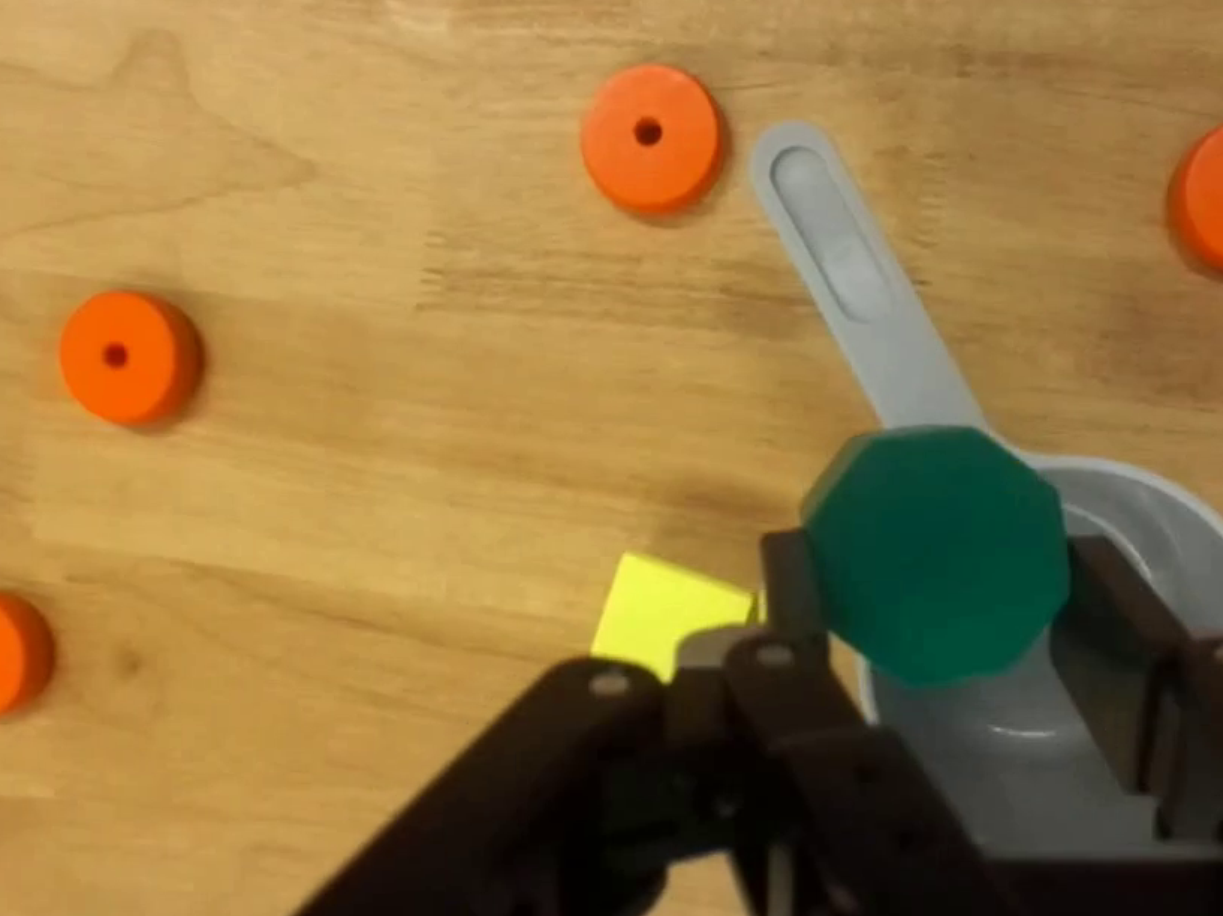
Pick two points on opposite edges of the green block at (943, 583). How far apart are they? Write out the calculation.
True size ≈ 3.7 cm
Edge pixels: (915, 429), (961, 679)
Size in pixels = √((961 − 915)² + (679 − 429)²) = 254 px
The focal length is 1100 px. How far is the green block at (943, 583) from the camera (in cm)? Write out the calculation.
Distance = focal length × true size ÷ size in pixels = 1100 × 3.7 ÷ 254 = 16.0 cm
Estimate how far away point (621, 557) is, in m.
0.29
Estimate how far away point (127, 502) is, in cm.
31.2
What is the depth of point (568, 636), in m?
0.30
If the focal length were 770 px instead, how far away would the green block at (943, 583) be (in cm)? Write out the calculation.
Distance = focal length × true size ÷ size in pixels = 770 × 3.7 ÷ 254 = 11.2 cm
